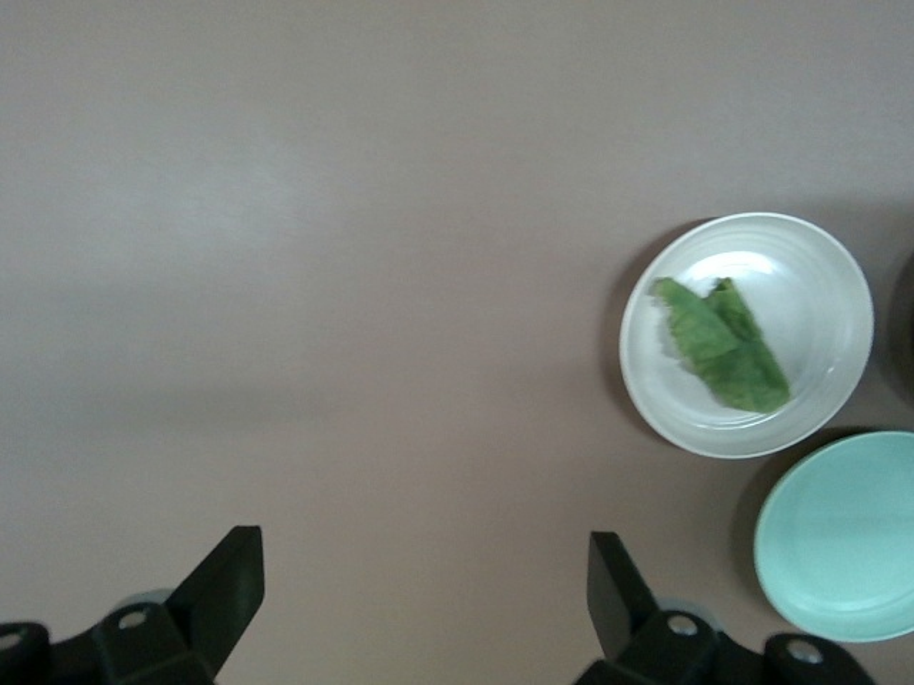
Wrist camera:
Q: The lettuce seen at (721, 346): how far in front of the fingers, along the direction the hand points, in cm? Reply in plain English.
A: The approach-axis offset between the TCP and the lettuce seen at (721, 346) is 27.3 cm.
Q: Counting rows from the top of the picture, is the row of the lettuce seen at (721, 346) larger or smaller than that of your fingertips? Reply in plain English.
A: The row number is smaller for the lettuce seen at (721, 346).
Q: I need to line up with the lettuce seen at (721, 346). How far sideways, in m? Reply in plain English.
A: The TCP must translate sideways to align with the lettuce seen at (721, 346), by 0.214 m right.
